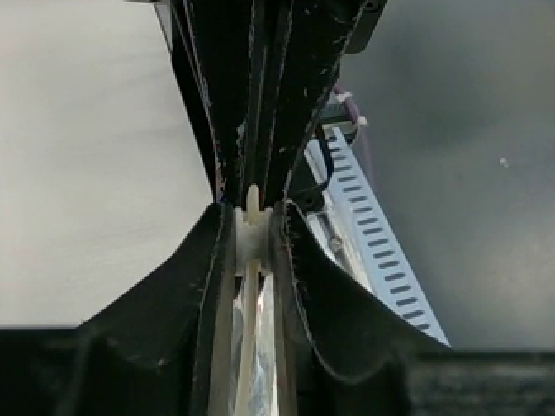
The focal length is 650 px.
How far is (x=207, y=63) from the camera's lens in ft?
0.47

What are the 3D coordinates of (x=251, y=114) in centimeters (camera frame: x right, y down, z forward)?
(-0.6, -2.2, 14.9)

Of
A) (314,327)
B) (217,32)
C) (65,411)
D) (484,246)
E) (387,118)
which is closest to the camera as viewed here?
(65,411)

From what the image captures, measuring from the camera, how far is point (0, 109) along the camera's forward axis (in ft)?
1.78

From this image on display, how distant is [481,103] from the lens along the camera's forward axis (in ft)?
2.15

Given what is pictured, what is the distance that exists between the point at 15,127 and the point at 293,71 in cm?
45.5

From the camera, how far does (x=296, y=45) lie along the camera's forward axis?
0.463ft

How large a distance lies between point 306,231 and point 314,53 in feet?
0.14

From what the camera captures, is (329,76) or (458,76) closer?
(329,76)

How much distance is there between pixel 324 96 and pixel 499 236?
0.46 metres

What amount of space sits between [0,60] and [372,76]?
14.12 inches

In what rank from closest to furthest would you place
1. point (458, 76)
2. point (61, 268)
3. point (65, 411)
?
point (65, 411), point (61, 268), point (458, 76)

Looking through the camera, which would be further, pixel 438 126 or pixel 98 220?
pixel 438 126

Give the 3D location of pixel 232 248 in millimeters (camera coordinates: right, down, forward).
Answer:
(-9, 8, 133)

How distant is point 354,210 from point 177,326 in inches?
18.88

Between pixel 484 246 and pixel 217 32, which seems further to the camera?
pixel 484 246

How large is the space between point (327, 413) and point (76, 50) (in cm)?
60.2

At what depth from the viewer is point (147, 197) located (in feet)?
1.73

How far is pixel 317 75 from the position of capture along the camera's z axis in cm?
14.6

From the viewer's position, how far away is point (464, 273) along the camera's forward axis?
54.5 cm

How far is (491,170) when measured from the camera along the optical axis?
61.0 cm

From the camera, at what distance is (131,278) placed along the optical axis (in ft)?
1.60

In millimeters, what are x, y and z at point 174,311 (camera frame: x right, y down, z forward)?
(-14, 13, 86)
